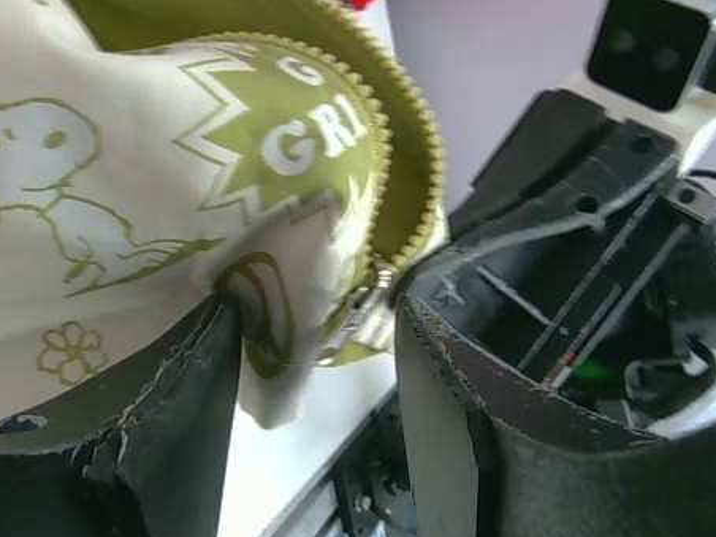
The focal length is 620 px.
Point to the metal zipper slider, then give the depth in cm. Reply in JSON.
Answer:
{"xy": [355, 317], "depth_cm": 16.6}

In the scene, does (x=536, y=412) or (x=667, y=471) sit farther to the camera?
(x=536, y=412)

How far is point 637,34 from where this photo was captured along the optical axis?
237 mm

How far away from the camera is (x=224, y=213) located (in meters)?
0.119

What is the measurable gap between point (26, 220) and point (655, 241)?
209 millimetres

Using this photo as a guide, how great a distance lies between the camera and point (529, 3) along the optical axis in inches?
29.10

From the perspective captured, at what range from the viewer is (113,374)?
0.302 ft

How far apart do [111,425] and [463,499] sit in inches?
1.65

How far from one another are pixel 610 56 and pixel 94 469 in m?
0.249

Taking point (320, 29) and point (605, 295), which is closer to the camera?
point (320, 29)

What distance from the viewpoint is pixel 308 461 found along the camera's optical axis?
43.2 cm

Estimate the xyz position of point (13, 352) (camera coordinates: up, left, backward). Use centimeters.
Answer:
(-1.9, 7.7, -13.5)

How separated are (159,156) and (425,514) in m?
0.077

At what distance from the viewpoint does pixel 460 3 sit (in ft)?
2.510

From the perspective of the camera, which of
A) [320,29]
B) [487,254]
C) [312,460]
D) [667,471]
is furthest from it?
[312,460]

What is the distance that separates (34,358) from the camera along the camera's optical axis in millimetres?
137

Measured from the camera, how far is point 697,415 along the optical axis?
348 mm

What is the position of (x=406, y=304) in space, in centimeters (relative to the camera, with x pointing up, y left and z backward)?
(-0.8, -1.0, -13.4)
